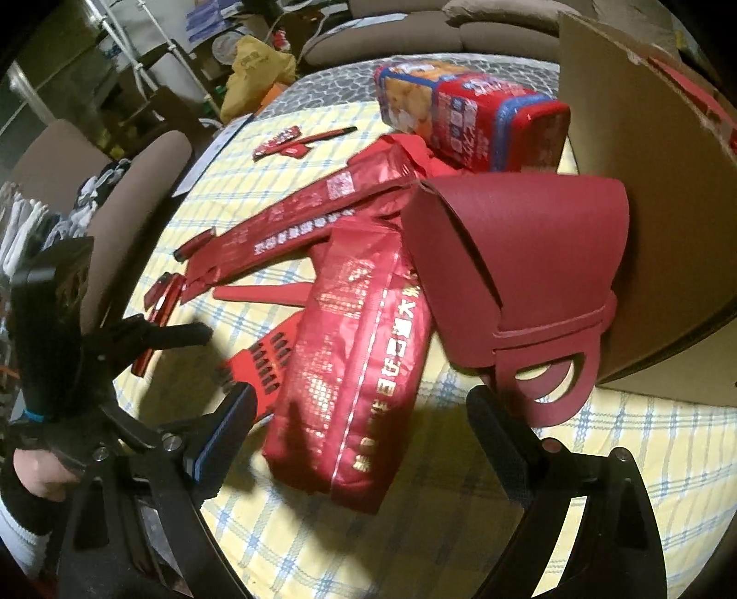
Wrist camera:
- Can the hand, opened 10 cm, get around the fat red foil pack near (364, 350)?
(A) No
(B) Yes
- B
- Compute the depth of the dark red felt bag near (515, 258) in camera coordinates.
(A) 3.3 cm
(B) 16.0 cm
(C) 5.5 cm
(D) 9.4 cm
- D
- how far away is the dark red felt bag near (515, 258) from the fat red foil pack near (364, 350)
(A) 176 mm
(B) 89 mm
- B
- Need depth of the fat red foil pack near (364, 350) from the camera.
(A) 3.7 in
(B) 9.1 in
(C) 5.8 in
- C
